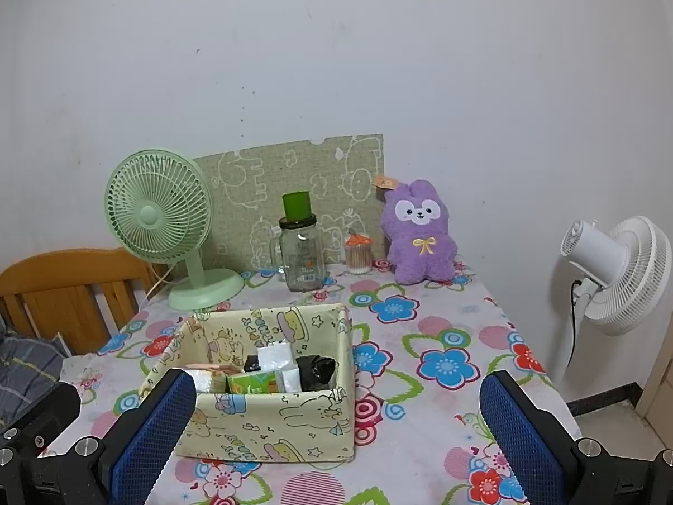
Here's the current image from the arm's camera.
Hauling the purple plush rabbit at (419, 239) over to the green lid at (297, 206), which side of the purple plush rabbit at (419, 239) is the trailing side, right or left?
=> right
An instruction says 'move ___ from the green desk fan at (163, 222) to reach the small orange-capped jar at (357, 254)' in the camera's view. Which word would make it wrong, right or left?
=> left
